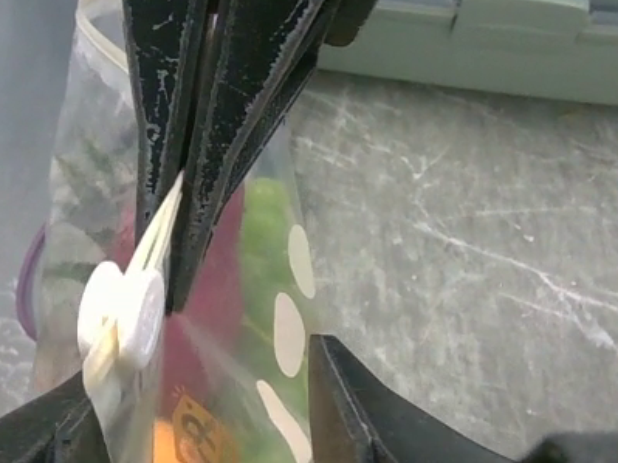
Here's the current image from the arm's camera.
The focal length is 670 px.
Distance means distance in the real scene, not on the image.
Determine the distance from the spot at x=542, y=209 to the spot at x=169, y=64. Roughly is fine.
20 inches
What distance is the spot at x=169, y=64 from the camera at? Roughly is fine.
5 inches
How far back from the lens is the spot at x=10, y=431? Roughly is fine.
3 inches
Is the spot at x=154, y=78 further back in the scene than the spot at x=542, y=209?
No
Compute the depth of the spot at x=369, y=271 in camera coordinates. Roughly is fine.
22 inches
